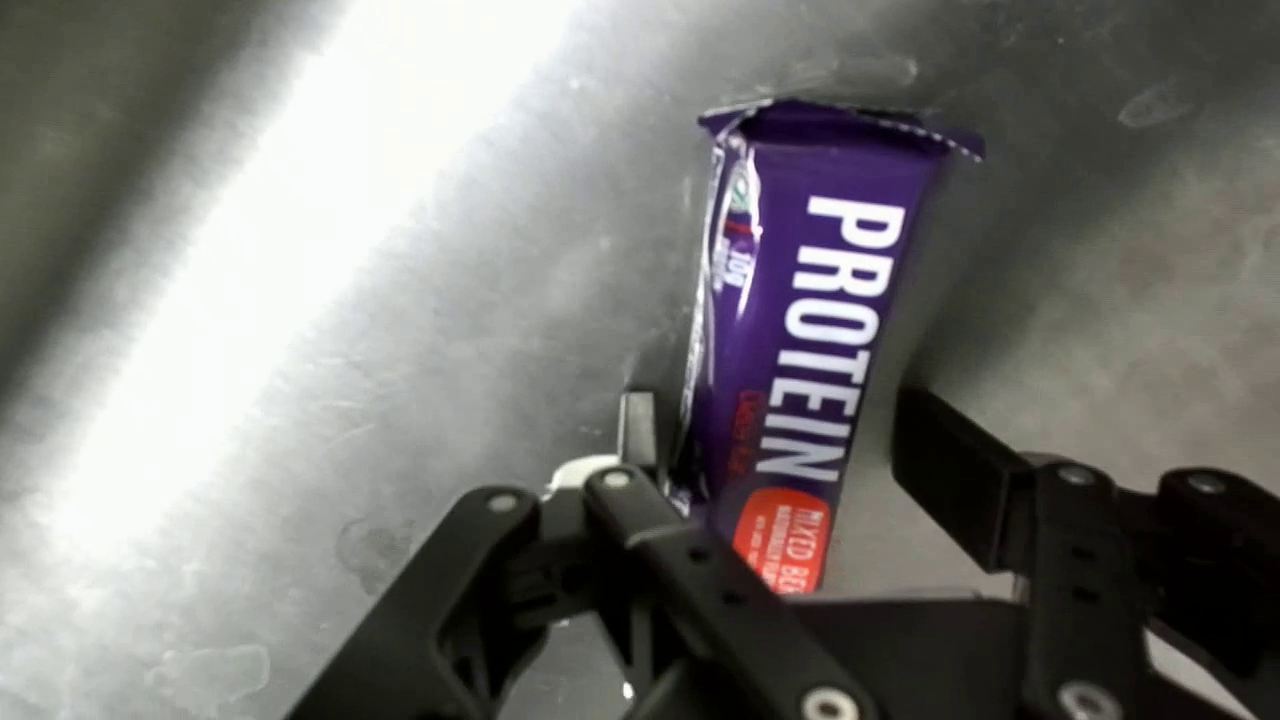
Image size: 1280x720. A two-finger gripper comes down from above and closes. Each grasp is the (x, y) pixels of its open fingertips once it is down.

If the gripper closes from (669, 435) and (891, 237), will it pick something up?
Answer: No

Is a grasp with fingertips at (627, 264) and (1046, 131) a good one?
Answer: Yes

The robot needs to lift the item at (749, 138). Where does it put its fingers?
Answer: [[641, 308], [905, 372]]

